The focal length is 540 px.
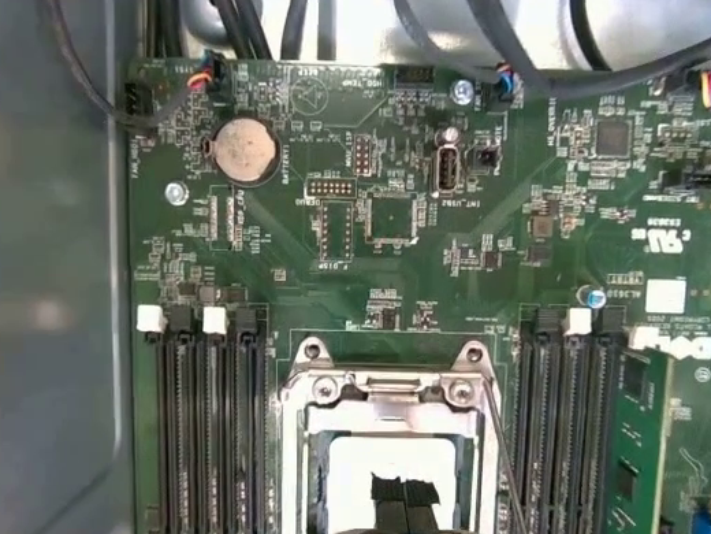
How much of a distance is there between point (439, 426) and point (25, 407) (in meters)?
0.122

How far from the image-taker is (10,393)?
0.129 meters

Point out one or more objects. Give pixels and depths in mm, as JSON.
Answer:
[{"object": "cpu", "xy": [350, 486], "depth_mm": 183}]

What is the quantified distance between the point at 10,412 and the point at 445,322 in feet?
0.423

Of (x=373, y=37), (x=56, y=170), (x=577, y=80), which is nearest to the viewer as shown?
(x=56, y=170)

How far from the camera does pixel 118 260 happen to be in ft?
0.603

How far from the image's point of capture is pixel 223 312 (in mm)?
170

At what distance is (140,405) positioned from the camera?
0.190 m

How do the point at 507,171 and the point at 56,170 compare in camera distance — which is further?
the point at 507,171

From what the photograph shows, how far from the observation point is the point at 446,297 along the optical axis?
188 millimetres

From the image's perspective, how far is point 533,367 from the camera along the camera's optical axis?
184 mm

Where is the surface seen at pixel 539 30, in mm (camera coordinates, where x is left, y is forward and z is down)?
(-65, 194, -84)

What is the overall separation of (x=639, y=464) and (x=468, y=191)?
0.104m

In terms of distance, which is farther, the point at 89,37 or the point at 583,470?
the point at 583,470

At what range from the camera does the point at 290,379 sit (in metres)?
0.186

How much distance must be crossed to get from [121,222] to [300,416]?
89 mm

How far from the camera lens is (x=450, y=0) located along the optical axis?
0.196 m

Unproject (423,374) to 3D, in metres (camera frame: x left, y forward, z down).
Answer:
(-0.023, 0.184, 0.037)
